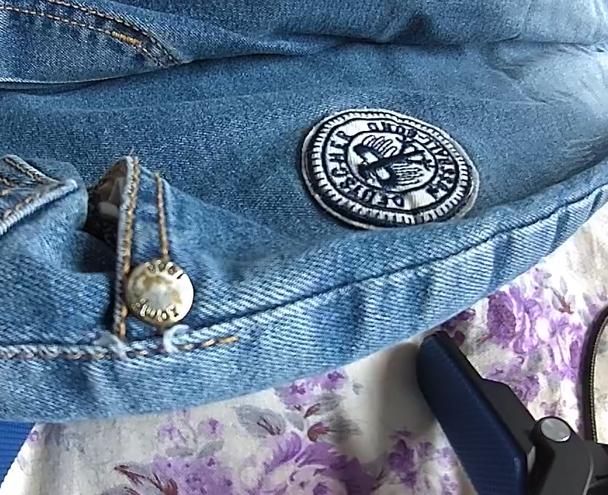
What's the depth to the spot at x=254, y=304? No need to be exact. Don't use digits.
Answer: seven centimetres
What's the depth to the spot at x=444, y=443? No need to be exact. Don't use digits.
Answer: nine centimetres
What's the depth to the spot at x=308, y=472? No need to be exact. Don't use digits.
Answer: nine centimetres
What's the depth to the spot at x=400, y=121? No need to be exact. Don't use digits.
Answer: thirteen centimetres
